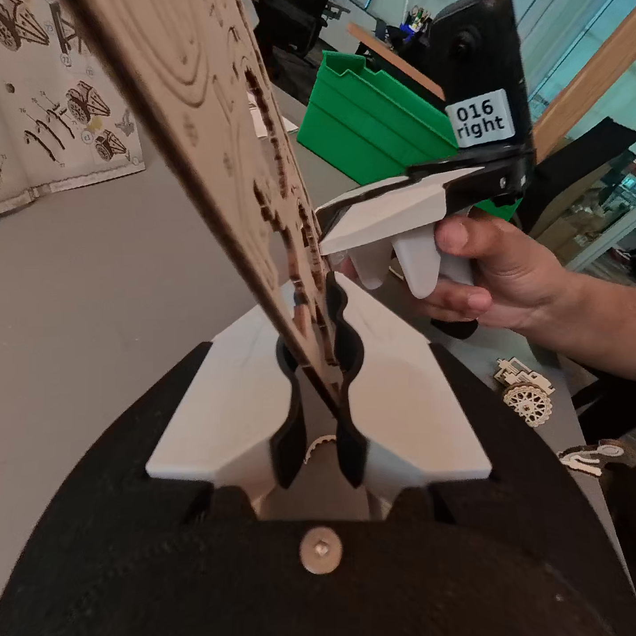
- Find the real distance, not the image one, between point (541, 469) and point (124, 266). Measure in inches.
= 8.3
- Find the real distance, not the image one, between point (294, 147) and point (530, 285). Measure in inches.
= 12.9
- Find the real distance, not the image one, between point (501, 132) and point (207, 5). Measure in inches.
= 8.6
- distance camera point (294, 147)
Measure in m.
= 0.441
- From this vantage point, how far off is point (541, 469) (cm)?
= 6.5
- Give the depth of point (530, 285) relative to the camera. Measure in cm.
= 24.5
